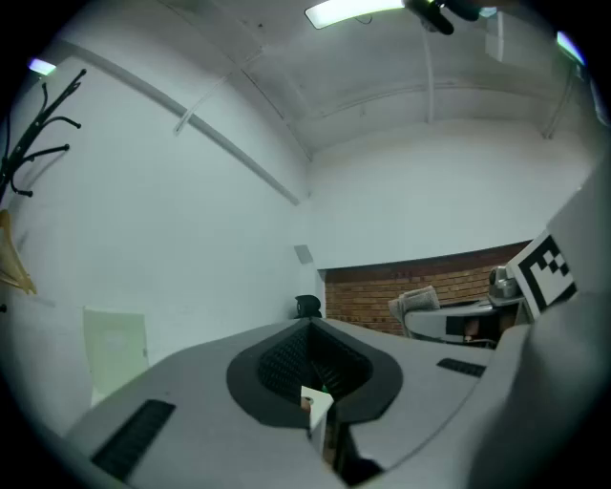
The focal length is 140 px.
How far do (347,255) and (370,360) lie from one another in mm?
1382

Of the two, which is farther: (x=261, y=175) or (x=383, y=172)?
(x=383, y=172)

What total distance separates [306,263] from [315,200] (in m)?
0.780

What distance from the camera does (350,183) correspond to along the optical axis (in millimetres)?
1576

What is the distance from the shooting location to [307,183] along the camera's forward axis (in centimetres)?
186.0

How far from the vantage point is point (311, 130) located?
1633 millimetres

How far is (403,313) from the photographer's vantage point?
0.508 feet

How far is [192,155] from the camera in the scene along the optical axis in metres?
0.660

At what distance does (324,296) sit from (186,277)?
130.0cm

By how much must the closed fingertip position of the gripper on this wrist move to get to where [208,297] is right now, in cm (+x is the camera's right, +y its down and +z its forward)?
(-56.9, 23.7, 58.2)

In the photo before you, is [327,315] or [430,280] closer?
[430,280]

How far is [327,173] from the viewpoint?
176.5cm

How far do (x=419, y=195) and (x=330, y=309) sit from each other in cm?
150.6

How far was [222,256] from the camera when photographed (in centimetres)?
82.1

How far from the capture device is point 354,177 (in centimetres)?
157.5

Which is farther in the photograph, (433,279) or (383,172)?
(383,172)

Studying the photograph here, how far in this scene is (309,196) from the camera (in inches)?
70.01

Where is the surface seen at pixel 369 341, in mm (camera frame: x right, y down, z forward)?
(35, 54, 69)

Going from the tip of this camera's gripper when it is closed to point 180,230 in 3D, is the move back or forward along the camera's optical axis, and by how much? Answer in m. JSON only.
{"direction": "forward", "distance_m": 0.497}

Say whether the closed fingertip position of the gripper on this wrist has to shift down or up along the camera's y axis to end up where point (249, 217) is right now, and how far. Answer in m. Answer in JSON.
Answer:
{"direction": "up", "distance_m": 0.276}

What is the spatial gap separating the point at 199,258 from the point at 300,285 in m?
1.015

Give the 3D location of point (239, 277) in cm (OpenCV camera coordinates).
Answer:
(-46.5, 21.2, 90.1)

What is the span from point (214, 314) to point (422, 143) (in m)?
2.578

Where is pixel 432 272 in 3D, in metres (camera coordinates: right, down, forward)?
(1.175, 0.253, 1.106)

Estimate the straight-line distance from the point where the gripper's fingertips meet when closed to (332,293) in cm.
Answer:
150.3
